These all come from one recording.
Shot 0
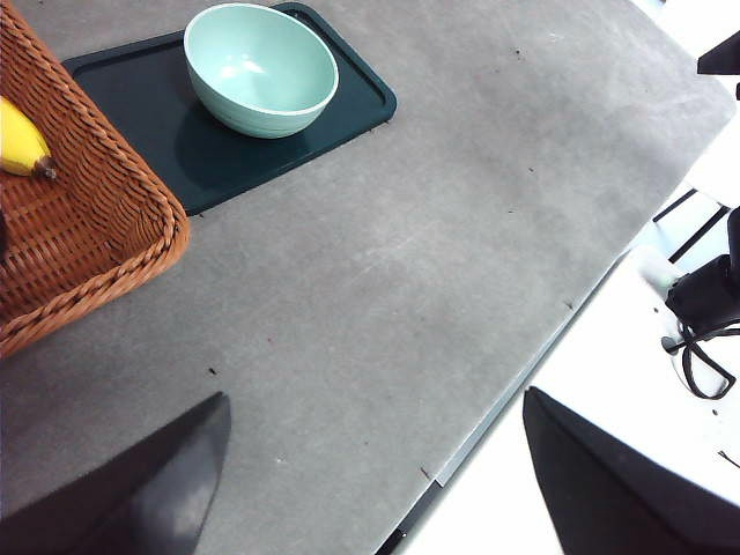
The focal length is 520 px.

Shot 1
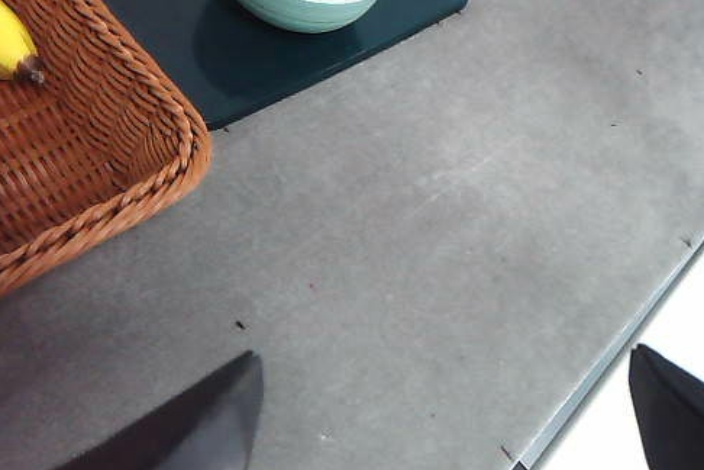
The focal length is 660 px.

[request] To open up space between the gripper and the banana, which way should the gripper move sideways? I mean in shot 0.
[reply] right
